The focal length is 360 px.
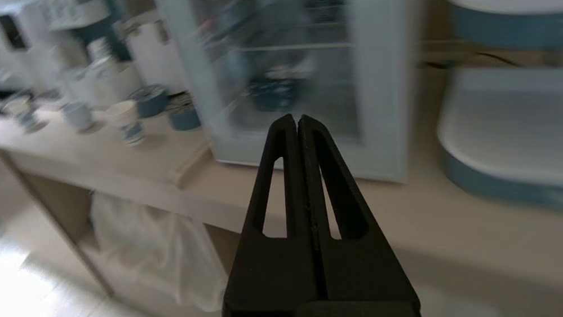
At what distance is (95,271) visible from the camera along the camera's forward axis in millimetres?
1554

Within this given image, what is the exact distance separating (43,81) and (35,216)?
0.536 meters

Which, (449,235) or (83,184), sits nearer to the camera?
(449,235)

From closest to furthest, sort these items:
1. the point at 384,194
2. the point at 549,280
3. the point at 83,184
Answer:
the point at 549,280 < the point at 384,194 < the point at 83,184

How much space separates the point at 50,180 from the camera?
1.324 metres

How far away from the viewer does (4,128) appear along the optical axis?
1.252 metres

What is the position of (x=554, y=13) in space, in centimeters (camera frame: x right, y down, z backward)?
(34.7, -18.4, -47.6)

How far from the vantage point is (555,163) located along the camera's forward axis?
599mm

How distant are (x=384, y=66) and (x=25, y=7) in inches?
47.01

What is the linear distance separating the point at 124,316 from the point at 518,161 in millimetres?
1613

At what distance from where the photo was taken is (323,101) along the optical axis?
79.6cm

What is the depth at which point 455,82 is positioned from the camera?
0.771 meters

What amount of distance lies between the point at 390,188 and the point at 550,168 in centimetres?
24.1

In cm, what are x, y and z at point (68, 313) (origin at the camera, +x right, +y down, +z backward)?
(-98.9, 71.8, -170.6)

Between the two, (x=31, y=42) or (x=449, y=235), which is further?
(x=31, y=42)

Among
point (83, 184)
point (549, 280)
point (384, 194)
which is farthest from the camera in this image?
point (83, 184)

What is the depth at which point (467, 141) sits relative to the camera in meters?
0.662

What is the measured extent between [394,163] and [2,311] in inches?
84.22

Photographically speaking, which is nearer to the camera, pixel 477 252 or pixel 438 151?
pixel 477 252

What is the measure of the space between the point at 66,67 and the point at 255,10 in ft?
2.649

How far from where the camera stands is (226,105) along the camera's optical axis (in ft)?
2.420

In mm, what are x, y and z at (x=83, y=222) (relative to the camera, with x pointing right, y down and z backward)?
(-793, 255, -1461)

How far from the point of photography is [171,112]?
0.939m
